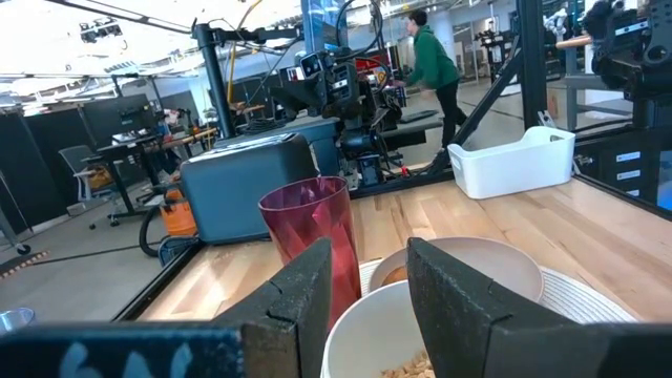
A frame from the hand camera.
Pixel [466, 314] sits 6.6 centimeters from the camera.
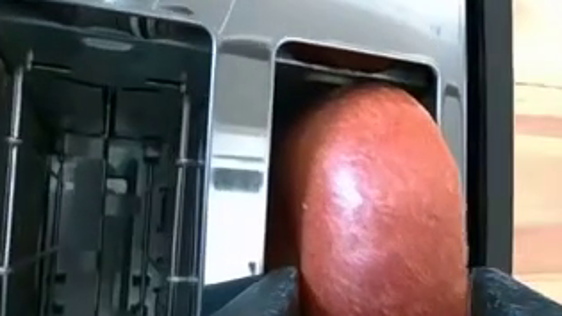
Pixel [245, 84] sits 11.4 centimeters from the camera.
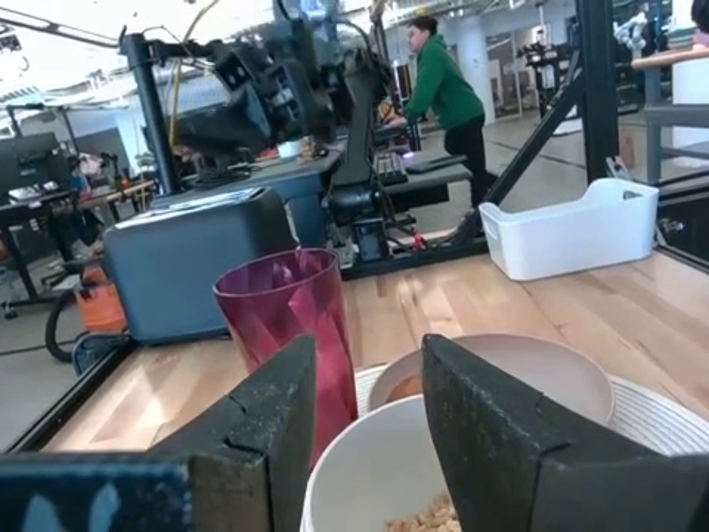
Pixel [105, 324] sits 317.8 centimeters from the camera.
